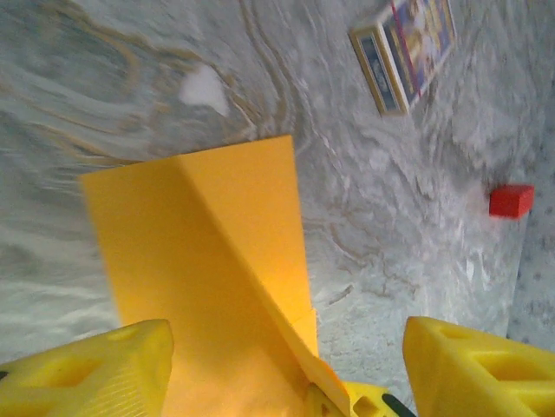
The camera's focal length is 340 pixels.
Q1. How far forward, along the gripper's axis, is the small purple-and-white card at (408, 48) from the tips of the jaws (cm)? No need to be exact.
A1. 15 cm.

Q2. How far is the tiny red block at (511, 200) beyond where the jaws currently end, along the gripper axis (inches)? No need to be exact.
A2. 11 in.

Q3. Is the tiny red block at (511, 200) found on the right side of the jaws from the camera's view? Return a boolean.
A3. True

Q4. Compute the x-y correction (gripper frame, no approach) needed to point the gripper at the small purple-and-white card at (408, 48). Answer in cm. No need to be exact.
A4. 7 cm to the right, 7 cm up.

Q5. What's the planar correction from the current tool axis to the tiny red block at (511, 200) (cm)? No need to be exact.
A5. 25 cm to the right, 8 cm down.

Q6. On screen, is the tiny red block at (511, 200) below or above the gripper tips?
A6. Above.

